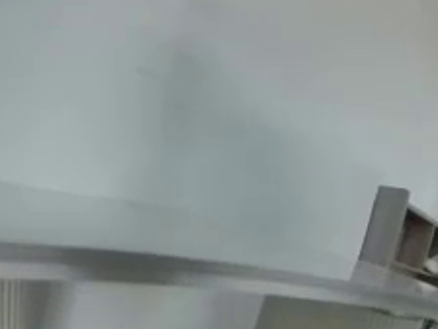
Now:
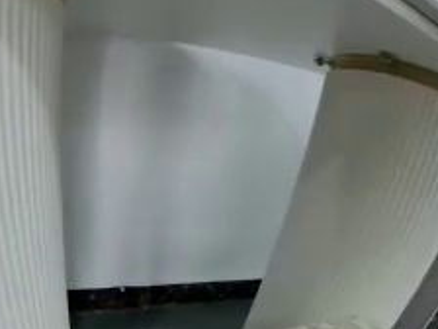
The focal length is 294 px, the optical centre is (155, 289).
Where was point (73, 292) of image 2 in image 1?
out of view
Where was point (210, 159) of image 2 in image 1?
[173, 314]
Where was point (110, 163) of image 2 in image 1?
[81, 318]
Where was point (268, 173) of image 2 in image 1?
[228, 321]
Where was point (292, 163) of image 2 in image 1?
[251, 310]
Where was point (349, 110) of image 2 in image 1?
[287, 318]
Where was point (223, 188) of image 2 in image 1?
out of view
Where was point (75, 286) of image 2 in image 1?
out of view
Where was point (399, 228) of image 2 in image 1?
out of view
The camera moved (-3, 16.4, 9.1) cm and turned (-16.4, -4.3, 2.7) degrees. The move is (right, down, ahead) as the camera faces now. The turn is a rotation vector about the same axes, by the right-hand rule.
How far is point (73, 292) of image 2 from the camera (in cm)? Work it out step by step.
In image 1: out of view, so can't triangulate
Depth by eye: about 82.6 cm
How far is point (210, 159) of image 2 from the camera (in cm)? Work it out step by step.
In image 1: (173, 314)
Lens distortion: too large to triangulate
Depth by eye: about 71.4 cm
